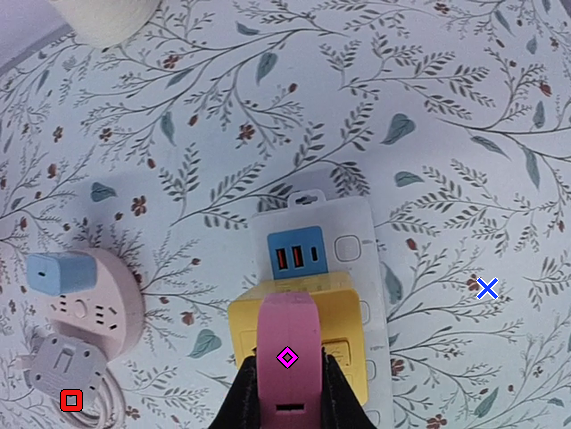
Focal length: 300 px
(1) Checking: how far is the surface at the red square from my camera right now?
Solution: 6.2 inches.
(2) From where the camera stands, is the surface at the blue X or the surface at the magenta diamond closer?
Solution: The surface at the magenta diamond.
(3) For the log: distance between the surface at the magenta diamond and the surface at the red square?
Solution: 8.0 inches.
